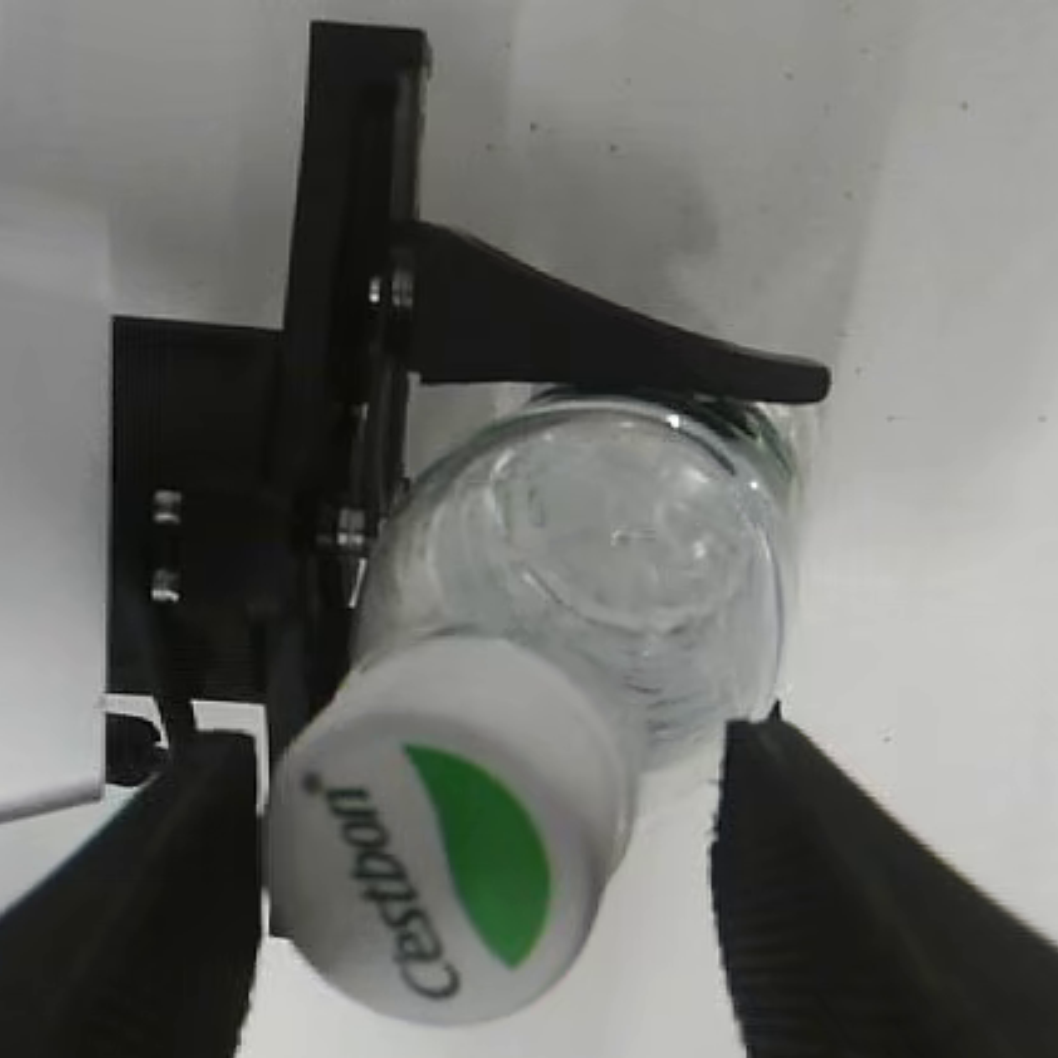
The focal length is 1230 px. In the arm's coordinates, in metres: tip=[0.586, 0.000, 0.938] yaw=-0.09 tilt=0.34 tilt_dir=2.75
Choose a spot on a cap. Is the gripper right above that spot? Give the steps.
Cap: pixel (448, 863)
Going straight down, the gripper lands at: (489, 814)
Offset right in the image ~ 0.002 m
Offset up in the image ~ 0.005 m (as if seen from straight overhead; perspective puts the point's pixel below the landing spot)
Image right, in the arm's axes = (cos(yaw), sin(yaw)) = (cos(-0.09), sin(-0.09)) = (0.996, -0.090)
Image up, in the arm's axes = (-sin(yaw), cos(yaw)) = (0.090, 0.996)
Move = offset right * image right + offset up * image up = 0.002 * (0.996, -0.090) + 0.005 * (0.090, 0.996) = (0.002, 0.005) m
Target = tip + move = (0.586, 0.000) + (0.002, 0.005) = (0.588, 0.005) m
Length of the move = sqrt(0.002**2 + 0.005**2) = 0.005 m
Lined up (within 0.02 m)? 0.005 < 0.02, so yes
